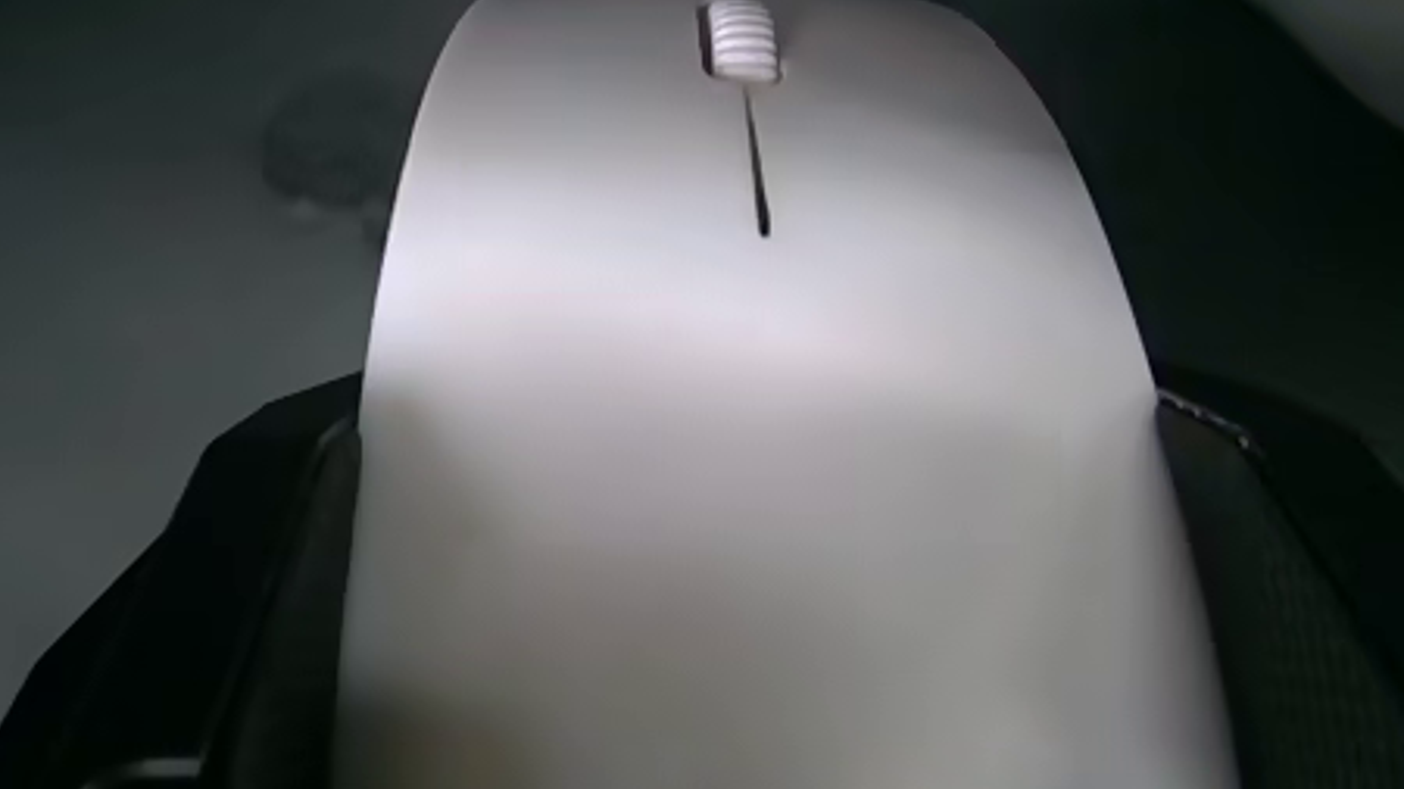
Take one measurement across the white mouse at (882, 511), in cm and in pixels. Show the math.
Physical size ≈ 5.3 cm
Edges: (360, 511), (1174, 511)
Apparent size = 1174 − 360 = 814 px
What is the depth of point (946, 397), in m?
0.08
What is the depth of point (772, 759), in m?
0.07
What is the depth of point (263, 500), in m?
0.07
